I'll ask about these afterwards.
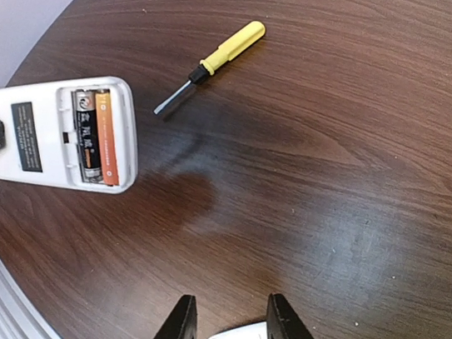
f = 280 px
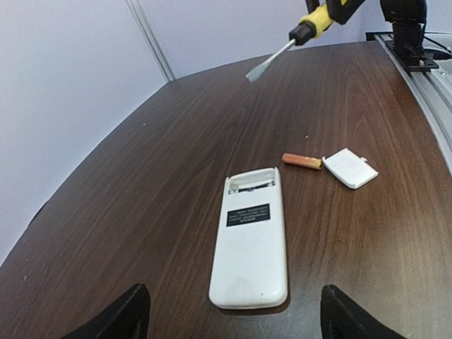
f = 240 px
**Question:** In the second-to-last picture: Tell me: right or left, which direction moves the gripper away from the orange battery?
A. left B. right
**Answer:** B.

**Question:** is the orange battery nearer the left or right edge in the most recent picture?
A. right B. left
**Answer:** A.

